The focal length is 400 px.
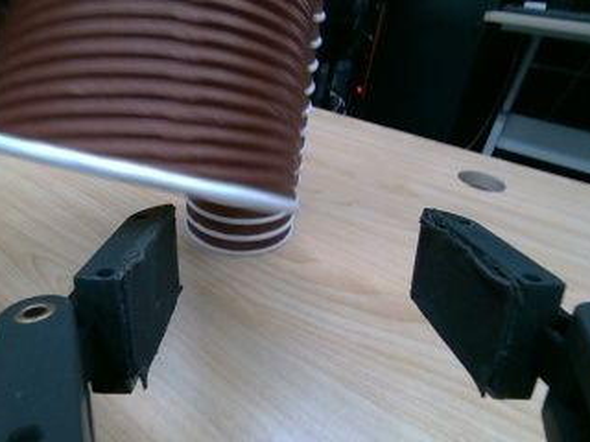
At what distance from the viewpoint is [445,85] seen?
62.16 inches

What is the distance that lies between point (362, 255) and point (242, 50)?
0.790ft

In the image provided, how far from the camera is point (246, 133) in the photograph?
3.68 inches

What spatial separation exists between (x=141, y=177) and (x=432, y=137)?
173.8 cm

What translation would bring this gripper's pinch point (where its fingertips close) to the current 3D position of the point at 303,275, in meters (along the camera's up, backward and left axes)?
(-0.032, -0.171, -0.006)

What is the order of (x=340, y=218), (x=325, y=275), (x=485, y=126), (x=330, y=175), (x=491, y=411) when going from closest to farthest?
(x=491, y=411)
(x=325, y=275)
(x=340, y=218)
(x=330, y=175)
(x=485, y=126)

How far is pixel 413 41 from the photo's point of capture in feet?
5.410

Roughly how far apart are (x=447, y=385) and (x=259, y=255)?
146 mm

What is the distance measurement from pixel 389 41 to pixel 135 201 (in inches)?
66.43

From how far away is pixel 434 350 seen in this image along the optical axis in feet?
0.792

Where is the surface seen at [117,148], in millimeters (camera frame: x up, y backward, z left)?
(15, -81, 37)

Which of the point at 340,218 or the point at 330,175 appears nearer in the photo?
the point at 340,218

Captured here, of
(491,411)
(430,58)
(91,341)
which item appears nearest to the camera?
(91,341)

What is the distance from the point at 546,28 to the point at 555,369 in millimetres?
1490

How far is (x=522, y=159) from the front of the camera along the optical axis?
1817 millimetres

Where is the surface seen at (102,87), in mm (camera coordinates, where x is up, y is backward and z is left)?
(28, -81, 40)

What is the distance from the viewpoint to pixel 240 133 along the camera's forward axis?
92 mm

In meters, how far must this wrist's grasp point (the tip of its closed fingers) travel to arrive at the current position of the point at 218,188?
0.032

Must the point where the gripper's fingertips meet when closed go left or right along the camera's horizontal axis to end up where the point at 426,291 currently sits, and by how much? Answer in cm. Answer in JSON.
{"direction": "right", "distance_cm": 3.2}

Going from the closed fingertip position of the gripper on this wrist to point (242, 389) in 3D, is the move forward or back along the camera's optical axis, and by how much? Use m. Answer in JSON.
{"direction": "forward", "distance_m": 0.090}

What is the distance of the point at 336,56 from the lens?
193.3 centimetres

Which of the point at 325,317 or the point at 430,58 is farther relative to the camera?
the point at 430,58

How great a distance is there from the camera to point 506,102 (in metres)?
1.677

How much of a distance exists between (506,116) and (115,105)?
188.5 cm

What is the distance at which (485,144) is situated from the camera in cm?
191.3

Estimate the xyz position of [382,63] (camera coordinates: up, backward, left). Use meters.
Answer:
(0.694, -1.793, -0.381)

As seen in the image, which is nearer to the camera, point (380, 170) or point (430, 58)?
point (380, 170)
